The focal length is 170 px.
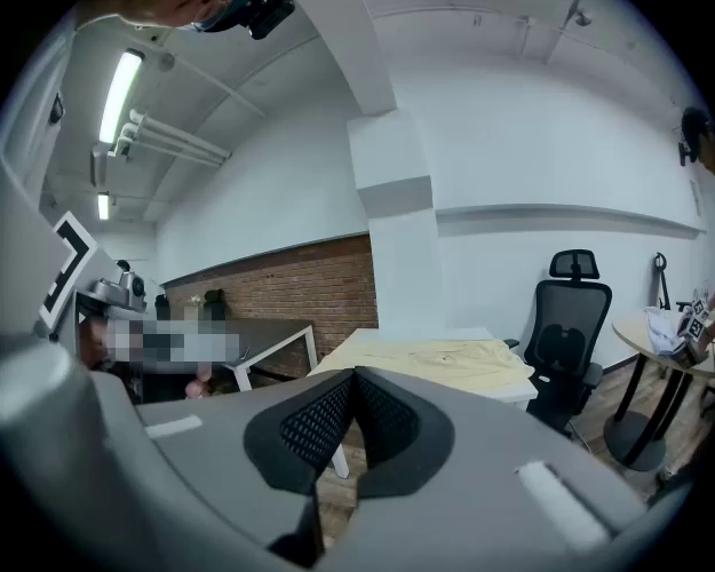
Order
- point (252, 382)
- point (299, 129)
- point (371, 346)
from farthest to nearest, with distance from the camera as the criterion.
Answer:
1. point (252, 382)
2. point (299, 129)
3. point (371, 346)

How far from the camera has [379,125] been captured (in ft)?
2.64

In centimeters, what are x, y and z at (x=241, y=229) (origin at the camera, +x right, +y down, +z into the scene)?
(-117.8, -57.6, 151.7)

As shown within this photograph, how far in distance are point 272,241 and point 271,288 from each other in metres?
0.50

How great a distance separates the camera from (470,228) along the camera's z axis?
1.01 m

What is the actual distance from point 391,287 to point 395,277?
6.8cm

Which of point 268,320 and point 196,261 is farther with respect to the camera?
point 196,261

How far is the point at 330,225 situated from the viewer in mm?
1211

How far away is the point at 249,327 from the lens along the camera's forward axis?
142.2 centimetres

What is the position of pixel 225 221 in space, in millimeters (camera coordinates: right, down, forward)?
(-1489, -729, 1601)

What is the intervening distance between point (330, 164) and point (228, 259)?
4.823 ft

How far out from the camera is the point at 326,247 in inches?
54.80

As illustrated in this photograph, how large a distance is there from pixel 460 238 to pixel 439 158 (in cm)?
54.1

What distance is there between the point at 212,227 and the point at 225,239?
40.6 cm

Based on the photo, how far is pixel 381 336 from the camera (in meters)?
0.98

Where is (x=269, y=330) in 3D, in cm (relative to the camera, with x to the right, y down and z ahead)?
(-73.4, 37.0, 132.9)

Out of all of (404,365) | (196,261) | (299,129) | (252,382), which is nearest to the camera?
(404,365)

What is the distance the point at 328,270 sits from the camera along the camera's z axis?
4.635ft

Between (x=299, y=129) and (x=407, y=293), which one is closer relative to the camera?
(x=407, y=293)

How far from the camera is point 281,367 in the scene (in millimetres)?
1743

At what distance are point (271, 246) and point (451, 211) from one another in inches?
56.12

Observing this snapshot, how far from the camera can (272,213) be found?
4.479 feet

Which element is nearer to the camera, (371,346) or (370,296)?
(371,346)
